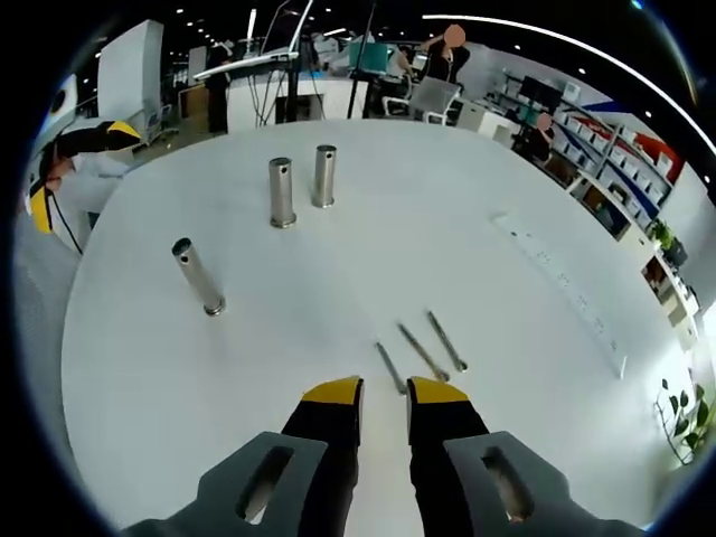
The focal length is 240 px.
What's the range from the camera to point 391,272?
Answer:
19.8 centimeters
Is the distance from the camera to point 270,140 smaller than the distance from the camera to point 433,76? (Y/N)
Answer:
Y
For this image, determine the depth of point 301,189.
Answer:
25.9 centimeters
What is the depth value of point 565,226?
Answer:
36.5 centimeters
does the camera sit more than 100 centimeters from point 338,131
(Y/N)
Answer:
N
